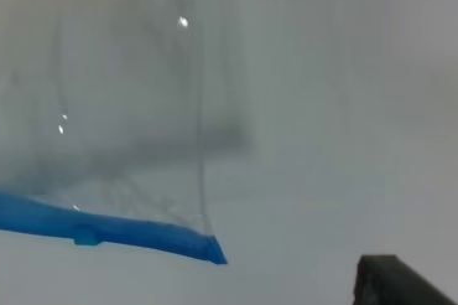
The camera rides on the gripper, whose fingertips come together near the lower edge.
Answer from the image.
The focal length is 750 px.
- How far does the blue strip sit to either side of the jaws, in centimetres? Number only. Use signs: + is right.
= -3.5
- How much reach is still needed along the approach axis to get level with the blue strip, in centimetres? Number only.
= 14.6
